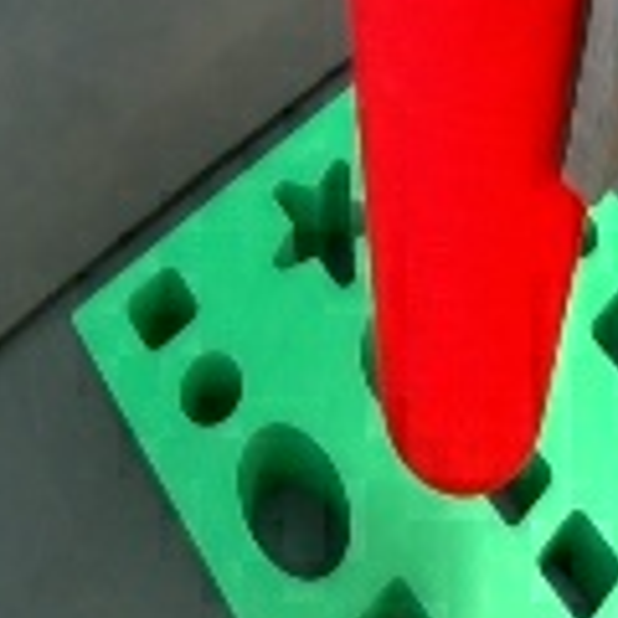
Can you tell how far the point at (167, 543) is from the camera, in cm? Reply in plain English. It's about 39.4 cm away.
i need the depth for the point at (481, 18)
(Unit: cm) Reply in plain English. Roughly 11.3 cm.
How far is the point at (115, 352) from where the picture was taken, in cm? Reply in plain English. It's about 37.7 cm away.
What's the camera depth reading for the point at (136, 270), in cm? Reply in plain English. Close to 39.4 cm.
